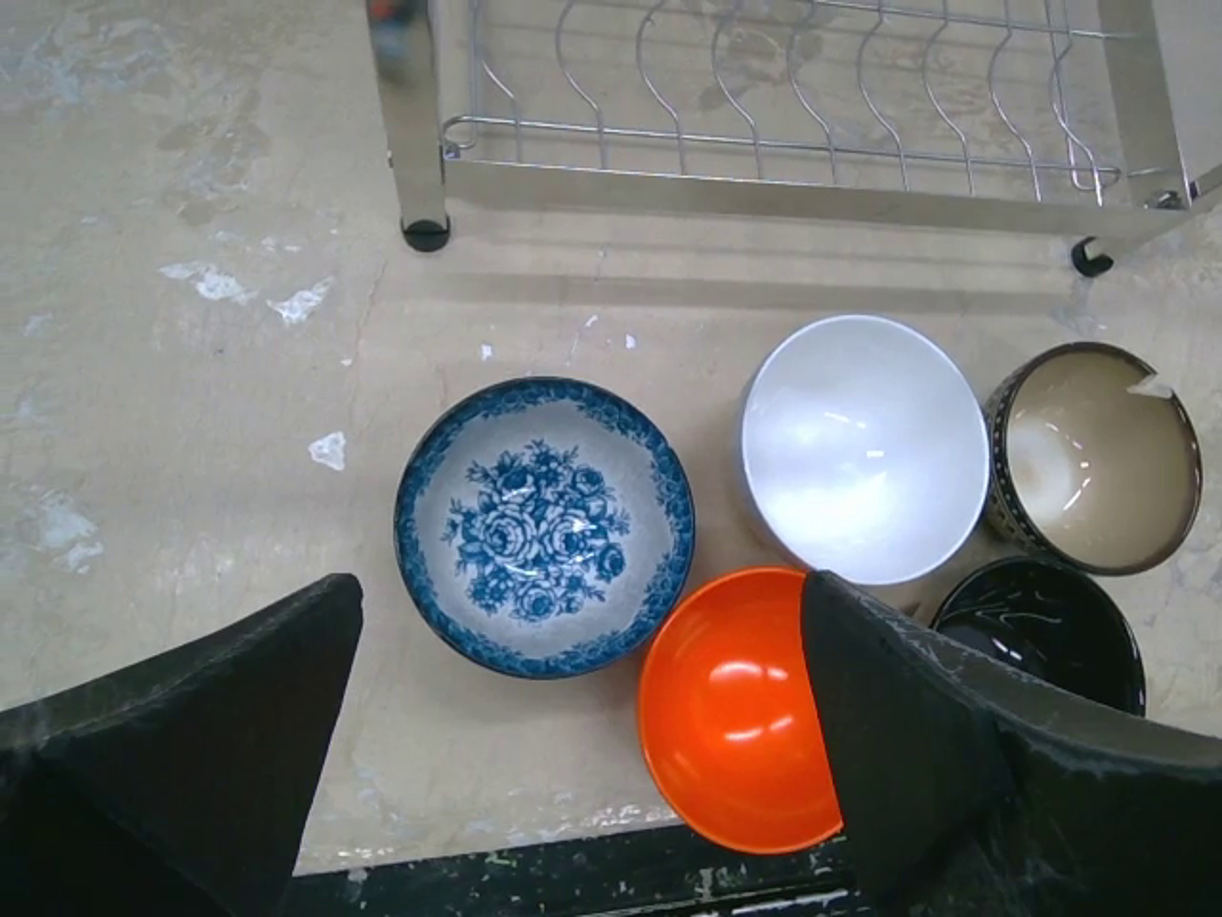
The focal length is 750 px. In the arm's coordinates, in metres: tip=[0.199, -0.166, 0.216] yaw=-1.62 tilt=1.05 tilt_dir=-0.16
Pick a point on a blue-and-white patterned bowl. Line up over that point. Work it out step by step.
Blue-and-white patterned bowl: pixel (545, 514)
Going straight down, the gripper lands at: (511, 606)
Offset right in the image ~ 0.015 m
Offset up in the image ~ 0.041 m
Image right, in the arm's axes = (cos(yaw), sin(yaw)) = (cos(-1.62), sin(-1.62)) = (-0.049, -0.999)
Image up, in the arm's axes = (-sin(yaw), cos(yaw)) = (0.999, -0.049)
Move = offset right * image right + offset up * image up = 0.015 * (-0.049, -0.999) + 0.041 * (0.999, -0.049) = (0.040, -0.017) m
Goal = tip + move = (0.199, -0.166) + (0.040, -0.017) = (0.239, -0.183) m
Distance to move = sqrt(0.040**2 + (-0.017)**2) = 0.043 m
Lined up already (within 0.02 m)? 0.043 >= 0.02, so no
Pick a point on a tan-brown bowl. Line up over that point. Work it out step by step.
Tan-brown bowl: pixel (1096, 459)
Going straight down, the gripper lands at: (511, 606)
Offset right in the image ~ 0.309 m
Offset up in the image ~ 0.078 m
Image right, in the arm's axes = (cos(yaw), sin(yaw)) = (cos(-1.62), sin(-1.62)) = (-0.049, -0.999)
Image up, in the arm's axes = (-sin(yaw), cos(yaw)) = (0.999, -0.049)
Move = offset right * image right + offset up * image up = 0.309 * (-0.049, -0.999) + 0.078 * (0.999, -0.049) = (0.063, -0.313) m
Goal = tip + move = (0.199, -0.166) + (0.063, -0.313) = (0.262, -0.479) m
Distance to move = sqrt(0.063**2 + (-0.313)**2) = 0.319 m
Lined up already (within 0.02 m)? 0.319 >= 0.02, so no
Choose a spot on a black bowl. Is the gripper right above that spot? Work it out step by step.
Black bowl: pixel (1028, 612)
Going straight down, the gripper lands at: (511, 606)
Offset right in the image ~ 0.247 m
Offset up in the image ~ -0.002 m
Image right, in the arm's axes = (cos(yaw), sin(yaw)) = (cos(-1.62), sin(-1.62)) = (-0.049, -0.999)
Image up, in the arm's axes = (-sin(yaw), cos(yaw)) = (0.999, -0.049)
Move = offset right * image right + offset up * image up = 0.247 * (-0.049, -0.999) + (-0.002) * (0.999, -0.049) = (-0.014, -0.247) m
Goal = tip + move = (0.199, -0.166) + (-0.014, -0.247) = (0.185, -0.413) m
Distance to move = sqrt((-0.014)**2 + (-0.247)**2) = 0.247 m
Lined up (within 0.02 m)? 0.247 >= 0.02, so no
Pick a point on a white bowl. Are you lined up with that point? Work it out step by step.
White bowl: pixel (863, 421)
Going straight down, the gripper lands at: (511, 606)
Offset right in the image ~ 0.172 m
Offset up in the image ~ 0.092 m
Image right, in the arm's axes = (cos(yaw), sin(yaw)) = (cos(-1.62), sin(-1.62)) = (-0.049, -0.999)
Image up, in the arm's axes = (-sin(yaw), cos(yaw)) = (0.999, -0.049)
Move = offset right * image right + offset up * image up = 0.172 * (-0.049, -0.999) + 0.092 * (0.999, -0.049) = (0.083, -0.176) m
Goal = tip + move = (0.199, -0.166) + (0.083, -0.176) = (0.282, -0.342) m
Distance to move = sqrt(0.083**2 + (-0.176)**2) = 0.195 m
Lined up (within 0.02 m)? 0.195 >= 0.02, so no
